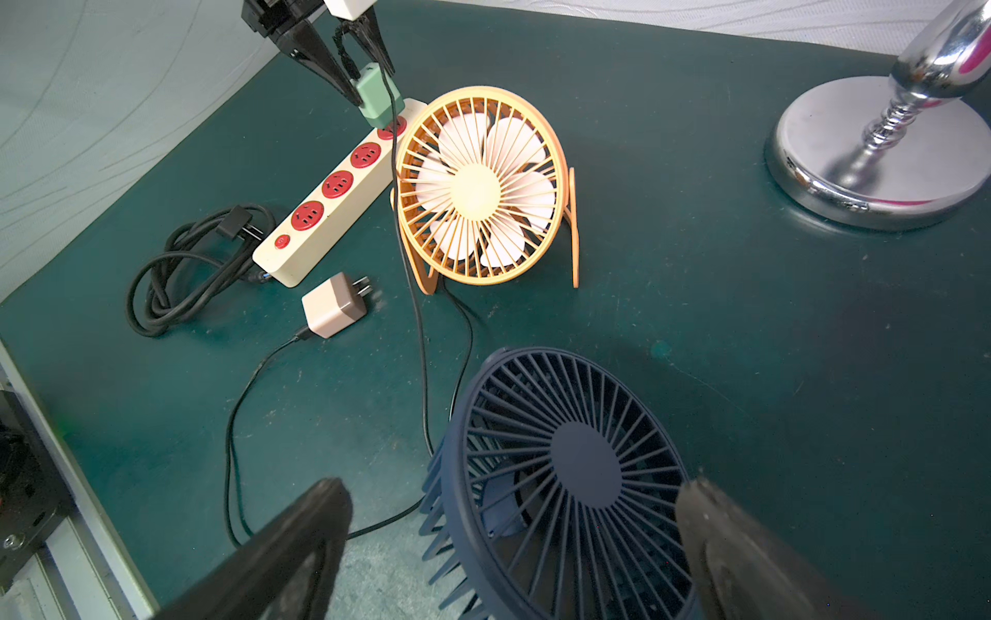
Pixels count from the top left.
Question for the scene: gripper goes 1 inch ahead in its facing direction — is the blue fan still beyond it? yes
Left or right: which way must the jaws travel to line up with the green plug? left
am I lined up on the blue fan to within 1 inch no
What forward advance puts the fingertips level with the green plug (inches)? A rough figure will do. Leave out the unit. 14
